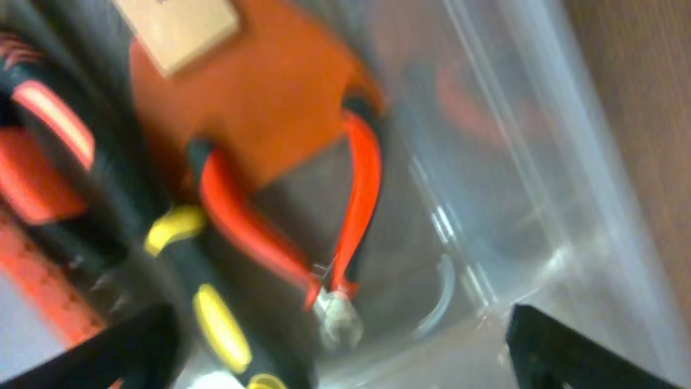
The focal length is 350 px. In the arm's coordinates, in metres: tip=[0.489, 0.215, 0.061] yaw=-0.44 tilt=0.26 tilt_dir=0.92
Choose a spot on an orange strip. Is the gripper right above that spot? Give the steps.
Orange strip: pixel (32, 95)
Spot straight below the gripper: (334, 246)
Error right in the image ≈ -0.104 m
Error up in the image ≈ 0.063 m
Image right, in the arm's axes = (cos(yaw), sin(yaw)) = (cos(-0.44), sin(-0.44)) = (0.905, -0.426)
Image up, in the arm's axes = (-sin(yaw), cos(yaw)) = (0.426, 0.905)
Move = error right * image right + error up * image up = -0.104 * (0.905, -0.426) + 0.063 * (0.426, 0.905) = (-0.067, 0.101) m
New position = tip + move = (0.489, 0.215) + (-0.067, 0.101) = (0.422, 0.316) m
Distance to move = sqrt((-0.067)^2 + 0.101^2) = 0.121 m
Lined up (within 0.02 m)? 0.121 >= 0.02, so no
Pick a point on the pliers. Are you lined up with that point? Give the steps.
Pliers: pixel (245, 227)
Spot straight below the gripper: (334, 246)
Error right in the image ≈ -0.037 m
Error up in the image ≈ 0.013 m
Image right, in the arm's axes = (cos(yaw), sin(yaw)) = (cos(-0.44), sin(-0.44)) = (0.905, -0.426)
Image up, in the arm's axes = (-sin(yaw), cos(yaw)) = (0.426, 0.905)
Move = error right * image right + error up * image up = -0.037 * (0.905, -0.426) + 0.013 * (0.426, 0.905) = (-0.028, 0.028) m
New position = tip + move = (0.489, 0.215) + (-0.028, 0.028) = (0.461, 0.243) m
Distance to move = sqrt((-0.028)^2 + 0.028^2) = 0.040 m
Lined up (within 0.02 m)? 0.040 >= 0.02, so no
